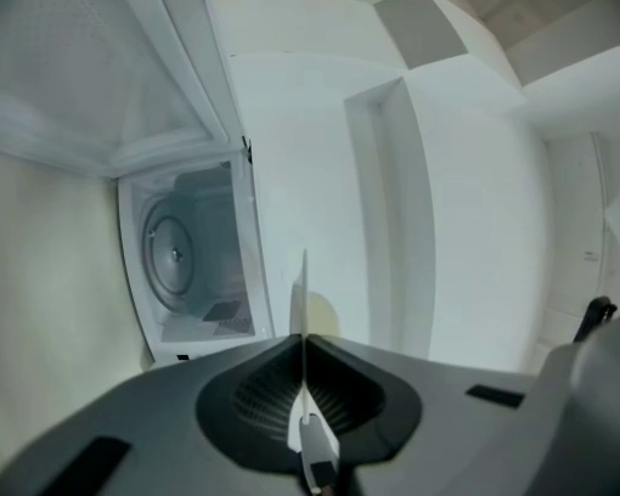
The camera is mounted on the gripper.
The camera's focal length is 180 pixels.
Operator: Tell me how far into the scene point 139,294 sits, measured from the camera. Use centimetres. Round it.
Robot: I'd estimate 24 centimetres.
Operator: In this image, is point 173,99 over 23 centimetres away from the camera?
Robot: No.
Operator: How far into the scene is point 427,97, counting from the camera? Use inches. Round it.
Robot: Estimated at 17 inches.
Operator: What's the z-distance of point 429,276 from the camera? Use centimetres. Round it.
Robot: Estimated at 51 centimetres.
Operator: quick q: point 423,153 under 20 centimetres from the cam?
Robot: No.
